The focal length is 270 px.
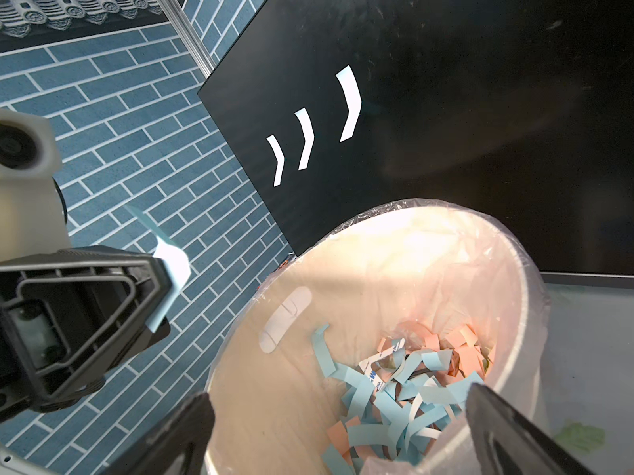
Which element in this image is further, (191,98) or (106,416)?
(191,98)

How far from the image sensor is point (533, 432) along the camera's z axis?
0.061 metres

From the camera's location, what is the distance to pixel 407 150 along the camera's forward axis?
29.2cm

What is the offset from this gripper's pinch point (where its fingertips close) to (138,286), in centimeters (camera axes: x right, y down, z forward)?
(-8.7, -3.2, 3.2)

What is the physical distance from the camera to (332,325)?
1.165 feet

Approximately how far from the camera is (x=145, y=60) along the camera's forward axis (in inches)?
29.96

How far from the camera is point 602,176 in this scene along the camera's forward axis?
0.201 metres

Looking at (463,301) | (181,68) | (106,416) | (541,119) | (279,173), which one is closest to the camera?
(541,119)

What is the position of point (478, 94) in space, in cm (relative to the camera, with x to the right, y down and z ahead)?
(14.1, -11.5, 22.7)

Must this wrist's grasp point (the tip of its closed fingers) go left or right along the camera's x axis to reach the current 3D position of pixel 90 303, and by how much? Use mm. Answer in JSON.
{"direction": "left", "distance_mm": 117}

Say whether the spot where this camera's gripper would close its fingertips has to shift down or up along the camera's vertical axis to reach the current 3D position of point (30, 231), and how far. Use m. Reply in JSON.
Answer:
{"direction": "up", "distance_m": 0.056}

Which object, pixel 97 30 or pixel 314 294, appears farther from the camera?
pixel 97 30

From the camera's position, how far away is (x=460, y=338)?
1.057ft

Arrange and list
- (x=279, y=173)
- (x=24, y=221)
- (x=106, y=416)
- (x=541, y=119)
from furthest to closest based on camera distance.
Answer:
(x=106, y=416)
(x=279, y=173)
(x=541, y=119)
(x=24, y=221)

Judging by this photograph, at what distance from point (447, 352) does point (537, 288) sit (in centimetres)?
22.1

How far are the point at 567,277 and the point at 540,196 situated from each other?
9.2 centimetres

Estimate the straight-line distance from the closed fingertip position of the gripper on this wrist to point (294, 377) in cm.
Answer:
24.8

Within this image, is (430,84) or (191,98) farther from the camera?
(191,98)

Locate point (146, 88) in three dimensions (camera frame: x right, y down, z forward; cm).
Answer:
(-45.7, -37.4, 75.6)

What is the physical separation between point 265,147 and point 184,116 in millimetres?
510

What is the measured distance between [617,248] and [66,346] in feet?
1.291

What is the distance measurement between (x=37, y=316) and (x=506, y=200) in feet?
1.151

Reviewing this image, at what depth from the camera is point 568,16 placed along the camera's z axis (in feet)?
0.561

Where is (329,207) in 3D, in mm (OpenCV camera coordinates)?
(22, -45, 430)

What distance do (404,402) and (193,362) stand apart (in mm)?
655

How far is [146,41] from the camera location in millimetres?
767

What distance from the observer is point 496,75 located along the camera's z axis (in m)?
0.213
